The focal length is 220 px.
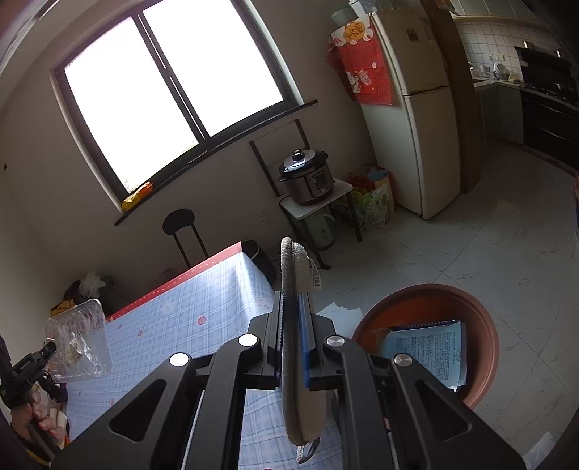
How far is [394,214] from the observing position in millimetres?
1532

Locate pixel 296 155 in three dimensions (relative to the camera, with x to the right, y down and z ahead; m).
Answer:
(0.043, -0.465, 1.161)

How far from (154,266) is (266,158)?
1.096 metres

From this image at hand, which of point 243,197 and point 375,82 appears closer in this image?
point 375,82

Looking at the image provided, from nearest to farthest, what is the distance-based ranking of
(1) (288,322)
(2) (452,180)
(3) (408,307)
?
(1) (288,322) < (3) (408,307) < (2) (452,180)

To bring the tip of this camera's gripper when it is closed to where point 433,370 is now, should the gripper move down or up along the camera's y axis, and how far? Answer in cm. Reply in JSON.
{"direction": "down", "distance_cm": 17.0}

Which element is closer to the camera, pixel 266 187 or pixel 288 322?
pixel 288 322

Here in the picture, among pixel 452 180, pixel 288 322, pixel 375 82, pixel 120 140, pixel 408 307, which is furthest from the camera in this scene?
pixel 452 180

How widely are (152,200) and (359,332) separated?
54.32 inches

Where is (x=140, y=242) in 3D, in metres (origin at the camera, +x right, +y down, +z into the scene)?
(-1.013, 0.010, 1.288)

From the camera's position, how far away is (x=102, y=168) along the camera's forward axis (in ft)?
3.463

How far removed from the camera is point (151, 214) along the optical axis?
1.247 meters

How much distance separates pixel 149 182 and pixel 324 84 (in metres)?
1.345

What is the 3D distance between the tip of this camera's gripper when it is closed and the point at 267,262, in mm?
1358

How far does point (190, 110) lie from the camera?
1164mm

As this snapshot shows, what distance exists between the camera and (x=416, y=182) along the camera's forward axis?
4.014 ft

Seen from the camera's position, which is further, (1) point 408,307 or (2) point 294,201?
(2) point 294,201

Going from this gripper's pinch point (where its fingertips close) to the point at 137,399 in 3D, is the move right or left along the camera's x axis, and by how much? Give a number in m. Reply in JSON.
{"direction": "left", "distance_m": 0.044}

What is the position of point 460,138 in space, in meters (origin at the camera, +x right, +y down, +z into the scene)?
(1.212, -0.721, 1.093)

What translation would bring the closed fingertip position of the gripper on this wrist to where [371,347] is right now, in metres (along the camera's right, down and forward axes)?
(0.145, 0.151, 0.211)

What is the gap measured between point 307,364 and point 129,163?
164.1cm

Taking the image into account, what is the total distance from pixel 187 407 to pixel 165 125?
1.585 meters

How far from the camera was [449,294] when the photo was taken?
12.15 inches

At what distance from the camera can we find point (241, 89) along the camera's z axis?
1.253 metres

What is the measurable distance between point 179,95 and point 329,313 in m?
1.633

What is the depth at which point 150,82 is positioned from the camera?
970 millimetres

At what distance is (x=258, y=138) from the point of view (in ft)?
4.291
